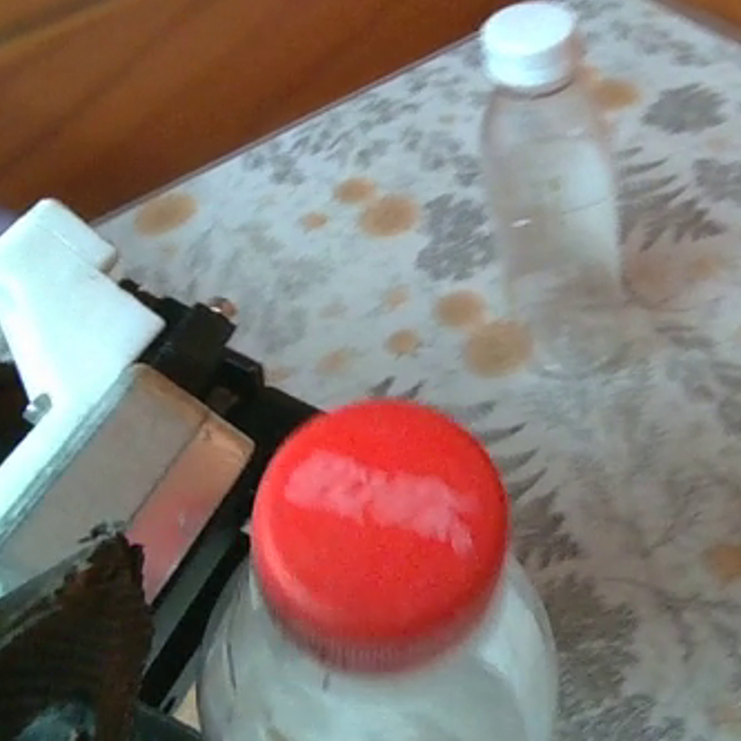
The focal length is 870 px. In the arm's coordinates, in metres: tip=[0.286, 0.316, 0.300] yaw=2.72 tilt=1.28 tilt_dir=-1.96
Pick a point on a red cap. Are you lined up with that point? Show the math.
Red cap: at (381, 528)
Going straight down, the gripper lands at: (511, 578)
Gap right in the image ≈ -0.013 m
Gap up in the image ≈ 0.003 m
Image right, in the arm's axes = (cos(yaw), sin(yaw)) = (cos(2.72), sin(2.72)) = (-0.912, 0.409)
Image up, in the arm's axes = (-sin(yaw), cos(yaw)) = (-0.409, -0.912)
Move = gap right × image right + gap up × image up = -0.013 × (-0.912, 0.409) + 0.003 × (-0.409, -0.912) = (0.011, -0.008) m
Goal = tip + move = (0.286, 0.316) + (0.011, -0.008) = (0.297, 0.308) m
Distance to move = √(0.011² + (-0.008)²) = 0.014 m
Lined up (within 0.02 m)? 0.014 < 0.02, so yes
